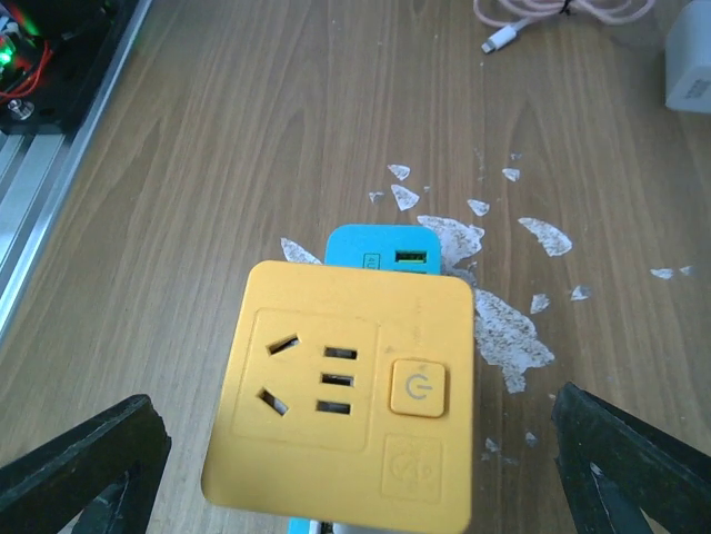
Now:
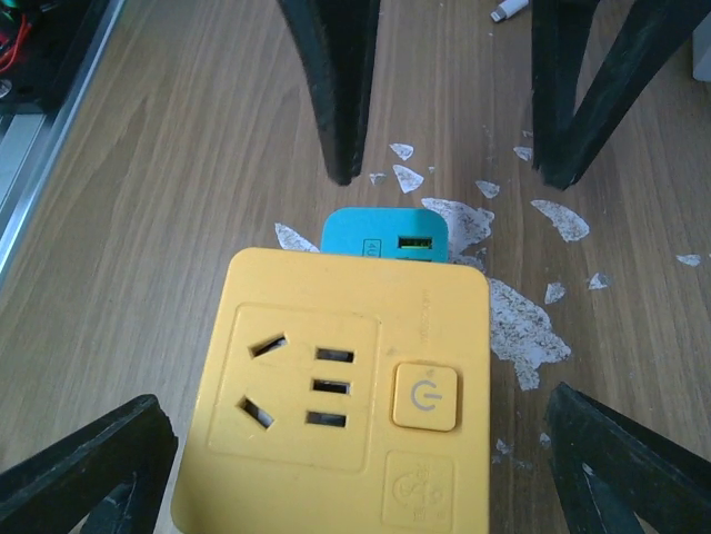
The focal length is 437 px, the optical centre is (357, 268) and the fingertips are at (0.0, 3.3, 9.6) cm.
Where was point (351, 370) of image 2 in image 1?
[354, 366]
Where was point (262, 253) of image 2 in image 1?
[277, 265]
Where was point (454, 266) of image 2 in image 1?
[446, 278]
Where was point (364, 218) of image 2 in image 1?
[364, 234]
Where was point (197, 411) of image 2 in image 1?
[222, 400]
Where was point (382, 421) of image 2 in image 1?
[381, 408]
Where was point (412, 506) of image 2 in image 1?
[407, 481]
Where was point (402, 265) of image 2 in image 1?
[399, 276]
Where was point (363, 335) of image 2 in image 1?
[365, 336]
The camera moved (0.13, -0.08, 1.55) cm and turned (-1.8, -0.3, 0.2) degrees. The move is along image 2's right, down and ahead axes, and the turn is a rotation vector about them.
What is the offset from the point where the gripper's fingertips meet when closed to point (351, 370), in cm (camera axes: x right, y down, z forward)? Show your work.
In image 1: (354, 366)
Lens distortion: small
With the camera's turn undone = (354, 366) rotated by (1.8, 0.3, -0.2) degrees = (357, 352)
Shift in y = 352 − 370 = -18 px
Pixels from centre = 352 − 268 = 84 px
Depth = (focal length × move down − pixels from centre × move ahead) ÷ shift = (437 × (-0.08) − 84 × 1.55) ÷ (-18) = (-34.96 − 130.2) ÷ (-18) = -165.16 ÷ (-18) = 9.2 cm
Right of the camera = (x − centre x) × depth ÷ focal length = (351 − 357) × 9.2 ÷ 437 = -0.1 cm
Down from the camera = (y − centre y) × depth ÷ focal length = (370 − 268) × 9.2 ÷ 437 = 2.1 cm
Offset = (right, down, depth) − fingertips = (-0.1, 2.1, 9.2) − (0.0, 3.3, 9.6) = (-0.1, -1.2, -0.4) cm
Is that point where the fingertips would close? maybe
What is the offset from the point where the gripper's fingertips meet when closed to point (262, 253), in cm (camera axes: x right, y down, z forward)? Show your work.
In image 1: (277, 265)
Lens distortion: small
With the camera's turn undone = (277, 265) rotated by (1.8, 0.3, -0.2) degrees = (279, 252)
Shift in x = 279 − 262 = 17 px
Pixels from centre = 279 − 357 = -78 px
Depth = (focal length × move right − pixels from centre × move ahead) ÷ shift = (437 × 0.13 − (-78) × 1.55) ÷ 17 = (56.81 − (-120.9)) ÷ 17 = 177.71 ÷ 17 = 10.5 cm
Right of the camera = (x − centre x) × depth ÷ focal length = (262 − 357) × 10.5 ÷ 437 = -2.3 cm
Down from the camera = (y − centre y) × depth ÷ focal length = (253 − 268) × 10.5 ÷ 437 = -0.4 cm
Offset = (right, down, depth) − fingertips = (-2.3, -0.4, 10.5) − (0.0, 3.3, 9.6) = (-2.3, -3.7, 0.9) cm
Is that point where the fingertips would close? no
